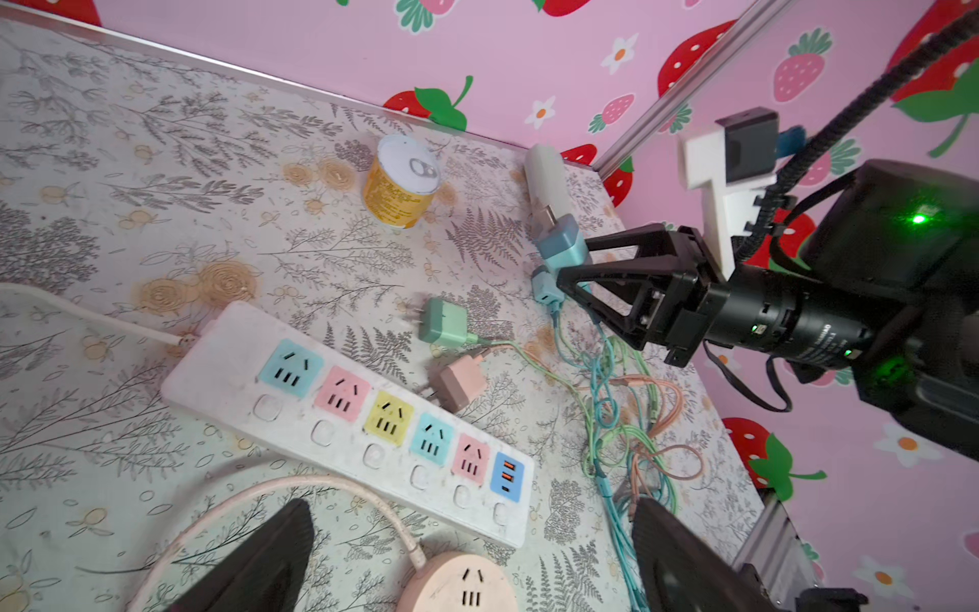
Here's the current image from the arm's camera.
Sliding the camera sideways to get the power strip at 260,379 out of the shot quickest, which way should it move, left or right?
a. left b. right
Answer: b. right
Which of the orange can at 403,183 or the power strip at 260,379 sits with a smaller gap to the image's upper border?
a. the power strip b. the orange can
Answer: b. the orange can
Treated as a south-up map, would the power strip at 260,379 lie to the north of the orange can at 403,183?
a. yes b. no
Answer: a. yes
